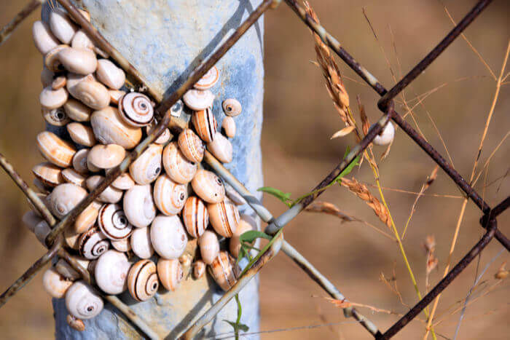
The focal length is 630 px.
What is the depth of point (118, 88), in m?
0.19
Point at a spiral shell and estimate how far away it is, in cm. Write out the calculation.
Location: (195, 216)
Edge pixels: (193, 196), (197, 236)
Apparent size = √((197 − 193)² + (236 − 196)²) = 40 px
Actual size ≈ 1.4 cm
Depth = focal length × actual size / apparent size = 630 × 1.4 / 40 = 22.1 cm
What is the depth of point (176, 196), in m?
0.20
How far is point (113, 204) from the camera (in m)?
0.21
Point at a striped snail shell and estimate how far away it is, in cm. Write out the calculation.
Location: (112, 272)
Edge pixels: (111, 294), (113, 250)
Apparent size = √((113 − 111)² + (294 − 250)²) = 44 px
Actual size ≈ 1.5 cm
Depth = focal length × actual size / apparent size = 630 × 1.5 / 44 = 21.5 cm
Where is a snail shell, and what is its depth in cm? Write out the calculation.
Location: (114, 129)
Edge pixels: (92, 116), (138, 143)
Apparent size = √((138 − 92)² + (143 − 116)²) = 53 px
Actual size ≈ 1.6 cm
Depth = focal length × actual size / apparent size = 630 × 1.6 / 53 = 19.0 cm
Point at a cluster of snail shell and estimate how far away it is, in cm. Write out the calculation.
Location: (141, 193)
Edge pixels: (58, 9), (172, 289)
Apparent size = √((172 − 58)² + (289 − 9)²) = 302 px
Actual size ≈ 9.8 cm
Depth = focal length × actual size / apparent size = 630 × 9.8 / 302 = 20.4 cm
